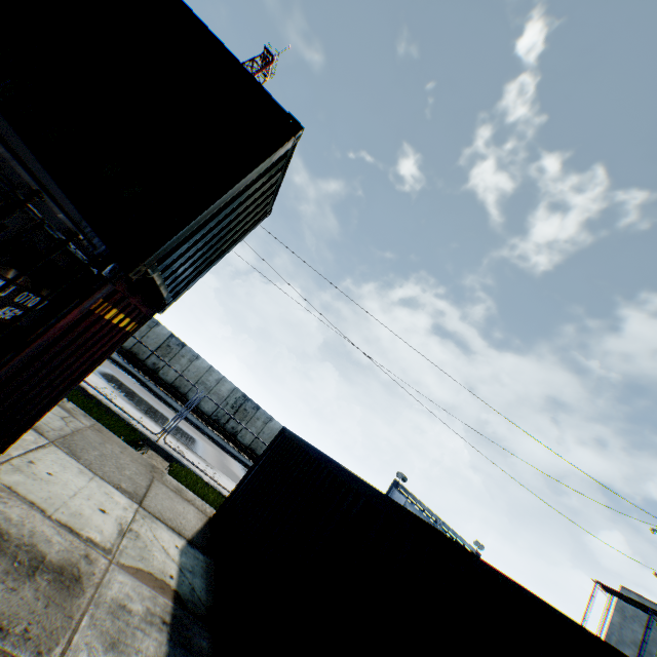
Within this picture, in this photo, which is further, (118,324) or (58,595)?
(118,324)

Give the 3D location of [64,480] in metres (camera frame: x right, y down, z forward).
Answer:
(-4.40, 2.54, 5.46)

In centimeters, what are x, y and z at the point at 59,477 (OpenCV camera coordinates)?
(-446, 247, 544)

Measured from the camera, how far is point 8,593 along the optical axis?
321cm

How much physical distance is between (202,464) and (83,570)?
961 centimetres

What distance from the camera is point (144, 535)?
19.0ft

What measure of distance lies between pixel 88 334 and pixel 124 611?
11.3 feet

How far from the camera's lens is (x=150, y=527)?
6.18 metres

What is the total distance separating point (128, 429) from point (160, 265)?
8.62 meters

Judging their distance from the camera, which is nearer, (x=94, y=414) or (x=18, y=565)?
(x=18, y=565)

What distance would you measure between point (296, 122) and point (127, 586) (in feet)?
22.0

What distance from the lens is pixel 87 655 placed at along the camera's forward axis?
3.24m

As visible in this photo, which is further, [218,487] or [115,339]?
[218,487]

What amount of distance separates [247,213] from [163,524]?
6.33 meters

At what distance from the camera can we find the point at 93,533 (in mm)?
4875

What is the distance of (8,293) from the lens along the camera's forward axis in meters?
2.45

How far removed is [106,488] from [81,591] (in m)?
2.76

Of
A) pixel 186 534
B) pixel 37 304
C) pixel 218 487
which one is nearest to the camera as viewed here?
pixel 37 304

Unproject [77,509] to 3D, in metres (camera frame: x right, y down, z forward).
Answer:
(-3.87, 2.80, 5.07)

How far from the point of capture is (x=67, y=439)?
6.78m

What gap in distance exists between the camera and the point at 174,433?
15.3 metres

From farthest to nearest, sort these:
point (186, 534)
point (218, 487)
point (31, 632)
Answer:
1. point (218, 487)
2. point (186, 534)
3. point (31, 632)

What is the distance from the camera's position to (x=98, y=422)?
888 centimetres
